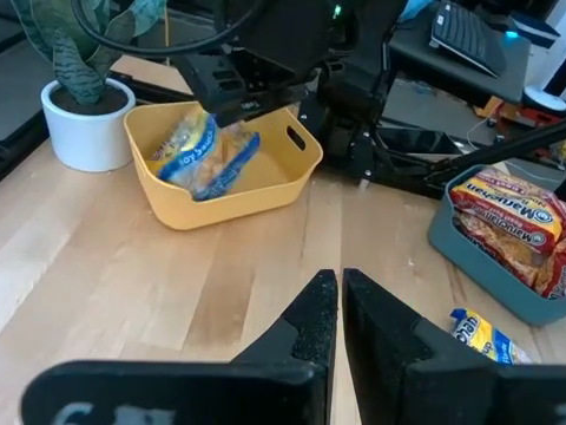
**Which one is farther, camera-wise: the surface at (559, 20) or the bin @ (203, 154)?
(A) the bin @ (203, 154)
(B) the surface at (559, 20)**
B

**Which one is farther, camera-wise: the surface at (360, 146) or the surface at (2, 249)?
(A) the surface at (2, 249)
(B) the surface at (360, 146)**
B

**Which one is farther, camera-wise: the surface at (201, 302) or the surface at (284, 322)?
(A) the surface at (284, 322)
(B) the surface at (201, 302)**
B

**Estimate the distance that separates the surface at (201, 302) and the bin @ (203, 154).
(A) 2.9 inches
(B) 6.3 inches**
B

